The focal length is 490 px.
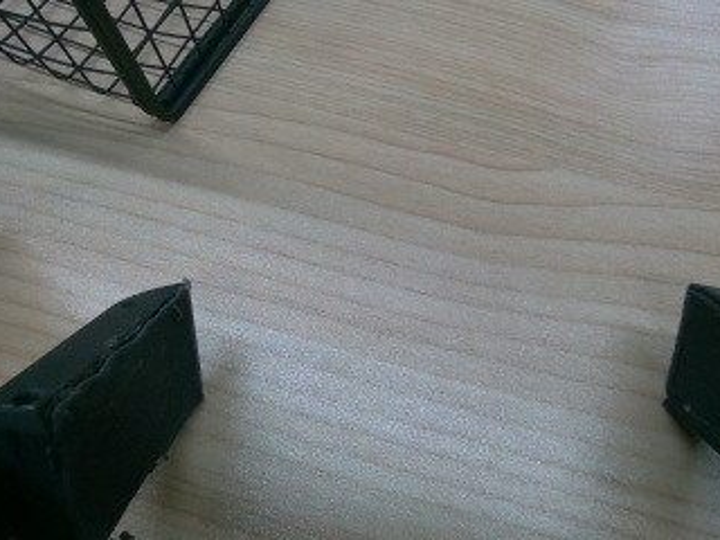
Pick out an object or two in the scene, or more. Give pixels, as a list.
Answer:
- basket [156,68]

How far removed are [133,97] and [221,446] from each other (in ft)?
0.279

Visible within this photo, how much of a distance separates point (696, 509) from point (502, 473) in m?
0.035

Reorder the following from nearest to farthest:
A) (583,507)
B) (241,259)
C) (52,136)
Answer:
(583,507) → (241,259) → (52,136)

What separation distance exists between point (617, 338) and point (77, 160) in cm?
13.5

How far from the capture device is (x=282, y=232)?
115mm

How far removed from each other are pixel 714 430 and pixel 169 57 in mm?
156

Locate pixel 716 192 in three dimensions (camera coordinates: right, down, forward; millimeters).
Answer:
(86, -19, 112)

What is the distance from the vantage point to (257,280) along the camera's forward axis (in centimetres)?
11.0

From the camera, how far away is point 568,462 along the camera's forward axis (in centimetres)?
8.8

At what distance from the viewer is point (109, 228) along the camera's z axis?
0.118 m

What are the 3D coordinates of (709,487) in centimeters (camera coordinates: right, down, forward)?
(6.4, 4.0, 8.5)

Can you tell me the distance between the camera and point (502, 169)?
4.68 inches

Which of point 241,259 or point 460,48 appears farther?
point 460,48

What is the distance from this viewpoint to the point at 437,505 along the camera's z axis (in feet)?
0.285

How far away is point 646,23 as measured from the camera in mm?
140

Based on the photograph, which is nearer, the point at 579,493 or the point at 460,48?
the point at 579,493

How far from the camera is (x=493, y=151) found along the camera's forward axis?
121mm
